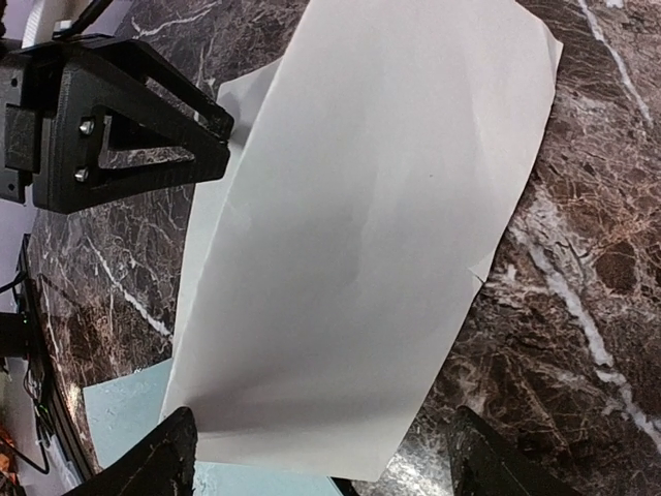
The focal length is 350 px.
Question: Which is the closer of the two, the surface at (604, 401) or the surface at (56, 240)? Answer in a sentence.
Answer: Comparing how far the surface at (604, 401) and the surface at (56, 240) are from the camera, the nearer is the surface at (604, 401).

Question: Which is the closer of the two, the surface at (210, 219) or the surface at (561, 425)? Answer in a sentence.
Answer: Comparing how far the surface at (210, 219) and the surface at (561, 425) are from the camera, the nearer is the surface at (561, 425).

Question: how far away is the surface at (561, 425) from the surface at (210, 219)
Answer in a sentence.
Answer: The estimated distance from the surface at (561, 425) to the surface at (210, 219) is 19.0 centimetres.

Question: I'd like the distance from the camera to the surface at (587, 171). Answer in a sentence.
Answer: Along the camera's viewing axis, the surface at (587, 171) is 9.7 centimetres out.

Question: I want to know how far the surface at (602, 207) is from the camera. Answer in a sentence.
Answer: The surface at (602, 207) sits 9.3 centimetres from the camera.

Question: How far into the scene is the surface at (542, 411), counting from the camera? Answer in a sentence.
Answer: The surface at (542, 411) lies at roughly 9.5 centimetres from the camera.

